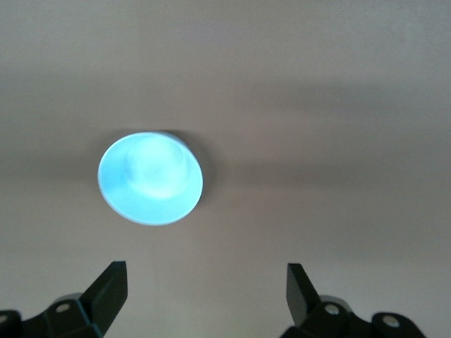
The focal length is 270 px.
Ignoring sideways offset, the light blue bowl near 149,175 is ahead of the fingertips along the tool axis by 20.3 centimeters.
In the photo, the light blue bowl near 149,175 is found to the left of the gripper.
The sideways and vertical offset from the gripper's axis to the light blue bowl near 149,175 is 9.0 centimeters to the left and 2.9 centimeters up.
